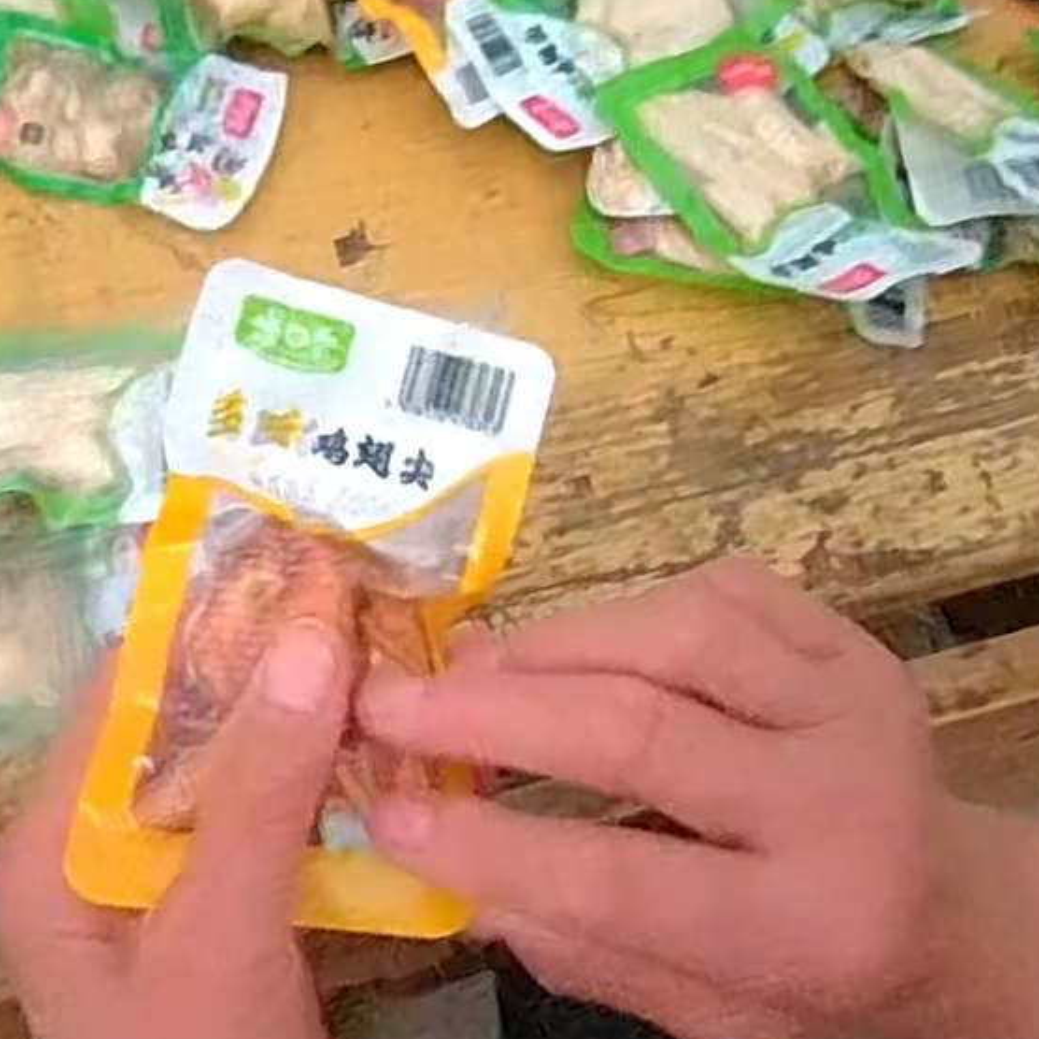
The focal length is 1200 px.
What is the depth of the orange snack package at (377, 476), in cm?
25.8
